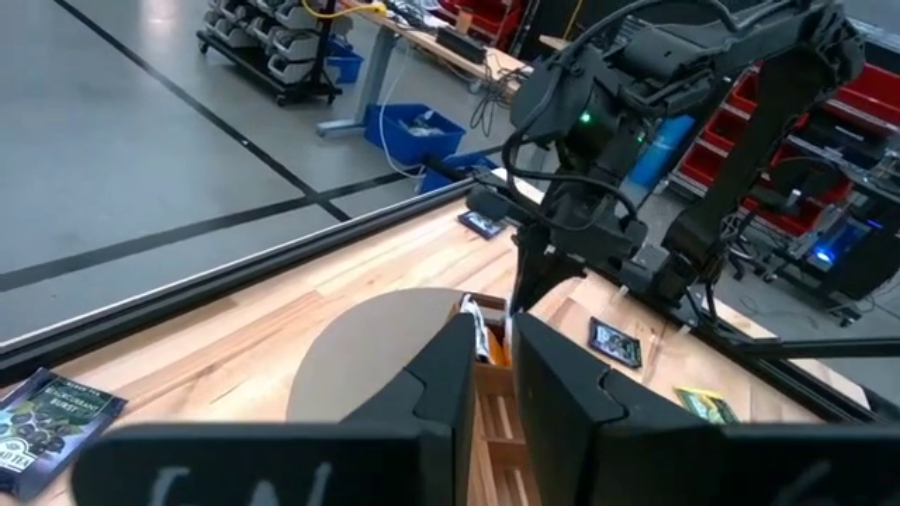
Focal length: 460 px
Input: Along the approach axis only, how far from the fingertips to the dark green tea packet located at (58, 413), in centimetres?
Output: 15.4
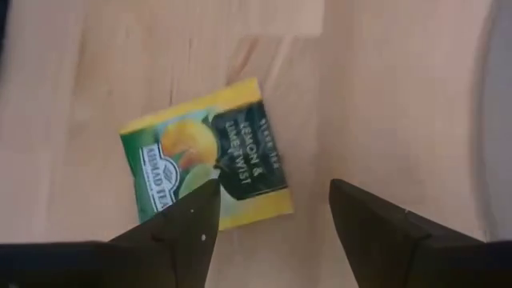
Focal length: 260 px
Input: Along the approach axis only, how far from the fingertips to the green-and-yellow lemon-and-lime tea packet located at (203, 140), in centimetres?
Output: 2.5
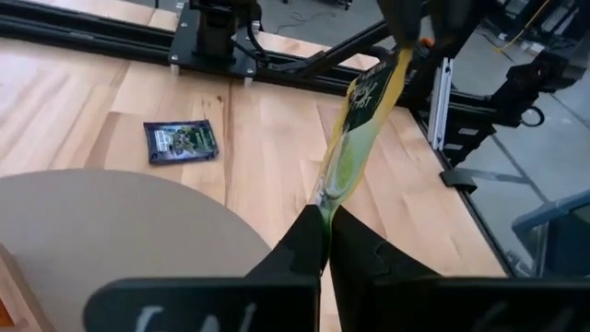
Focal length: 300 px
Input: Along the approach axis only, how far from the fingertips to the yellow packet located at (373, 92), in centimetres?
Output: 1.1
